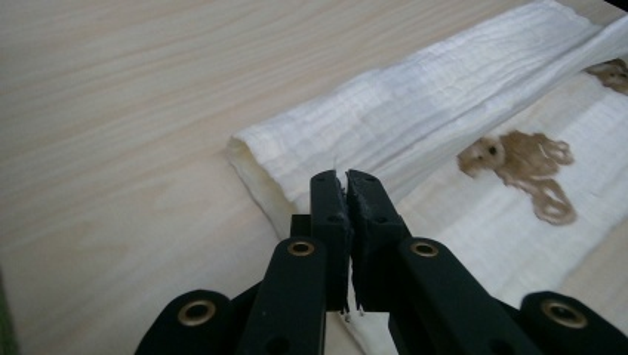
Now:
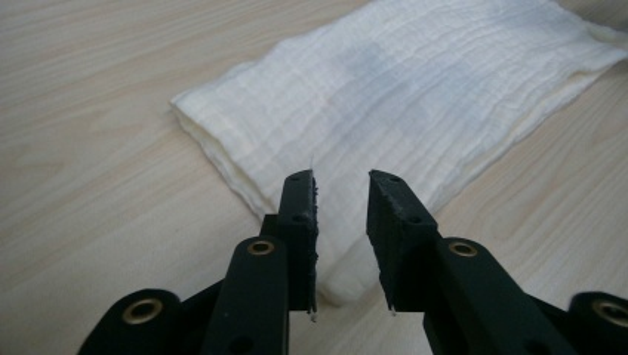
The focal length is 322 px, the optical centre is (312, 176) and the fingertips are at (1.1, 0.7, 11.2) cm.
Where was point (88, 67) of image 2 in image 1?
[150, 130]
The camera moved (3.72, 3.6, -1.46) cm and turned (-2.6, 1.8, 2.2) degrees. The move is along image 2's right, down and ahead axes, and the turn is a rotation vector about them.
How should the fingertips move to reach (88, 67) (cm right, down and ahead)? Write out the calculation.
In image 1: (150, 130)
Lens distortion: small
Without the rotation = (150, 130) rotated by (2.6, -1.8, -2.2) degrees = (134, 121)
Shift in y = 121 - 67 = 54 px
Pixels from centre = 121 - 176 = -55 px
Depth = (focal length * move down - pixels from centre * move ahead) / shift = (322 * 3.6 - (-55) * (-1.46)) / 54 = (1159.2 - 80.3) / 54 = 1078.9 / 54 = 20.0 cm
Right of the camera ≈ -14.1 cm
Down from the camera ≈ -6.9 cm
Offset = (right, down, depth) - fingertips = (-14.1, -6.9, 20.0) - (1.1, 0.7, 11.2) = (-15.2, -7.6, 8.8) cm
Between the fingers? no
